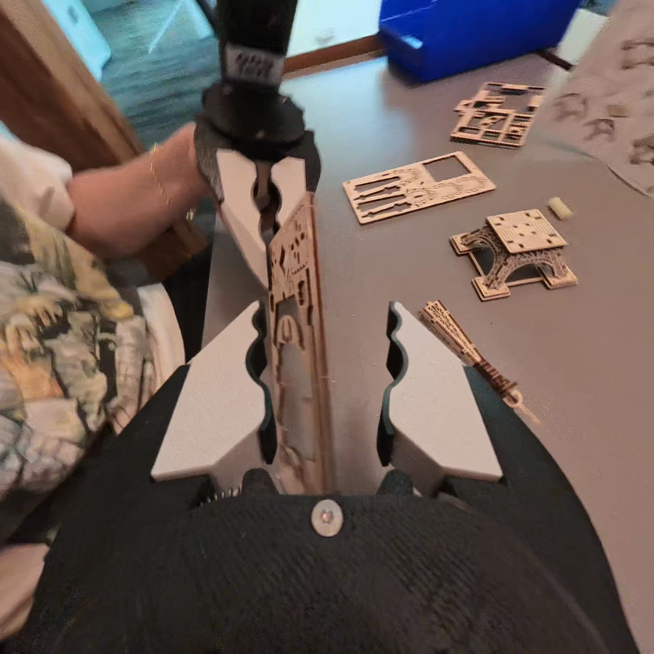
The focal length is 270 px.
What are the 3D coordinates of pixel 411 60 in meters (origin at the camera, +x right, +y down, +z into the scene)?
(0.151, -0.478, 0.491)

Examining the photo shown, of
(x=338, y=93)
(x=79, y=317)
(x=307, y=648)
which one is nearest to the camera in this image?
(x=307, y=648)

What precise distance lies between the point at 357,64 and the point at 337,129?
0.894 feet

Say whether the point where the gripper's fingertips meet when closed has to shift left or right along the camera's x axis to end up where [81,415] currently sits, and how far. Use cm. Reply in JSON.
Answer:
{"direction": "left", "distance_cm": 20.0}

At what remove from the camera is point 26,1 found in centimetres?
52.3

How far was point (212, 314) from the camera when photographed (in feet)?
0.941

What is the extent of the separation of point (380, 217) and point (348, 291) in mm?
112

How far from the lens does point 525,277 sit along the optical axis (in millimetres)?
258

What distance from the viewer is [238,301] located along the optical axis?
0.958 feet

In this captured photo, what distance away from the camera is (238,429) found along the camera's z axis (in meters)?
0.069

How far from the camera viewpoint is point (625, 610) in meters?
0.145

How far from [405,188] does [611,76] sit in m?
0.229

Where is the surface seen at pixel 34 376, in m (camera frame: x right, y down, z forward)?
(-0.230, 0.039, 0.216)

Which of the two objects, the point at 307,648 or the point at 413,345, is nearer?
the point at 307,648

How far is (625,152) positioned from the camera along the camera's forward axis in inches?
11.81

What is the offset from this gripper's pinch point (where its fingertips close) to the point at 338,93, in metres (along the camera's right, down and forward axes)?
(0.023, -0.435, 0.375)

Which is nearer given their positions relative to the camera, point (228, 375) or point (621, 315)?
point (228, 375)

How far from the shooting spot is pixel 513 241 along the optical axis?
234mm

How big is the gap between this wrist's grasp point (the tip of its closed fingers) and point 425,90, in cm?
54.7

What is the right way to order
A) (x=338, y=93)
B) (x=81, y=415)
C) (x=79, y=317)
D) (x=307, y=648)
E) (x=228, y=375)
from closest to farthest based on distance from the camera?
(x=307, y=648)
(x=228, y=375)
(x=81, y=415)
(x=79, y=317)
(x=338, y=93)

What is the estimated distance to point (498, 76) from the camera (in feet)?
1.542

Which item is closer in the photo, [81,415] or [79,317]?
[81,415]

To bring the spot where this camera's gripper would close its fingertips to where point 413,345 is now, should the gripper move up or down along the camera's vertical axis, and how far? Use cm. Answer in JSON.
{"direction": "down", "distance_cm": 2.1}

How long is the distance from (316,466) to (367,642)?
0.278ft

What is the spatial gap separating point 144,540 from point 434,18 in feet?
2.169

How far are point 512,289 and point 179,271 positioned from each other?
0.423m

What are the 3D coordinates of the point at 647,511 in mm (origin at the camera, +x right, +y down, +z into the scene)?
(191, 110, 163)
